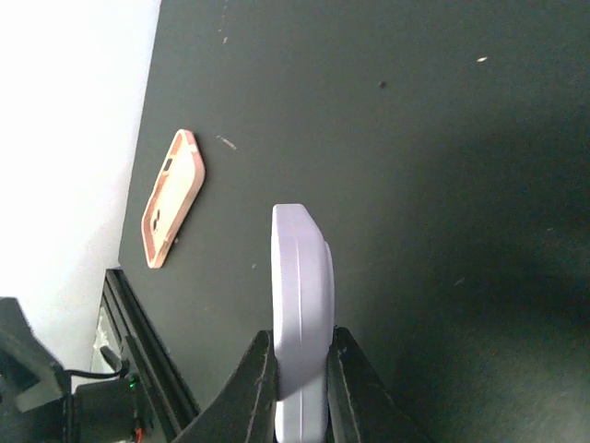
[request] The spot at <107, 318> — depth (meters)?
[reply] 0.601
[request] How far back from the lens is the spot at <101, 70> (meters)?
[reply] 0.570
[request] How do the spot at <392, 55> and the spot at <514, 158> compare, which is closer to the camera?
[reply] spot at <514, 158>
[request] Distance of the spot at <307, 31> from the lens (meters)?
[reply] 0.228
